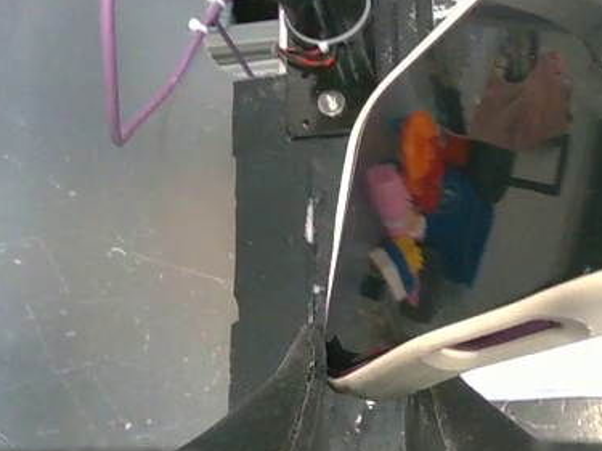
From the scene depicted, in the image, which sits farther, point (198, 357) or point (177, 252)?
point (177, 252)

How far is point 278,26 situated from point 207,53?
0.203 ft

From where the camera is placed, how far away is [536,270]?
81mm

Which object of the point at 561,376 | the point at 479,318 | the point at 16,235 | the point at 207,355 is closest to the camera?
the point at 479,318

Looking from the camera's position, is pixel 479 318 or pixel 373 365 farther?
pixel 373 365

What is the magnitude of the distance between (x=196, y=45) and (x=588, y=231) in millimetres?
484

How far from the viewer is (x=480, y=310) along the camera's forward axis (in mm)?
87

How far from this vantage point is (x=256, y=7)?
0.512 m

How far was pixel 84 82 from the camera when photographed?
0.542 meters

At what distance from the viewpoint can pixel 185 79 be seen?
1.690 feet

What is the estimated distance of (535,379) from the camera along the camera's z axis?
1.208 ft

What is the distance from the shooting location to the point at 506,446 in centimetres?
7.5

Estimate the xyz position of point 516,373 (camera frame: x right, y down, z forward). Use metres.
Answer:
(0.133, 0.091, 0.373)

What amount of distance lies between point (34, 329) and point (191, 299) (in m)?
0.123

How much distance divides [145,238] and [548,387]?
0.300 meters

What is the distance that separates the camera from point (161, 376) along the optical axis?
1.443ft

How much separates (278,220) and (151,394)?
14.6 centimetres

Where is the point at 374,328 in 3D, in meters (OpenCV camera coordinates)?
(0.014, 0.019, 0.116)

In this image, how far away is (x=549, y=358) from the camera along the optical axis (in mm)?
370

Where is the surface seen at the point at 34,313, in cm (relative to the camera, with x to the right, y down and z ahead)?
(-19.3, 6.5, 48.4)

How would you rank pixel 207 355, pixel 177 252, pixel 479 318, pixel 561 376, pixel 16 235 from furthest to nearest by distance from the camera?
pixel 16 235 → pixel 177 252 → pixel 207 355 → pixel 561 376 → pixel 479 318

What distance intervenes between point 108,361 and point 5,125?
0.742ft
